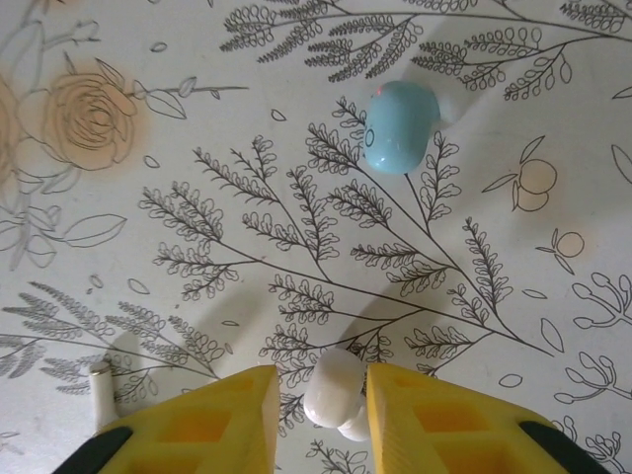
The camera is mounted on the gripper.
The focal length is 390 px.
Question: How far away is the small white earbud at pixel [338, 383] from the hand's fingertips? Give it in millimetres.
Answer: 6

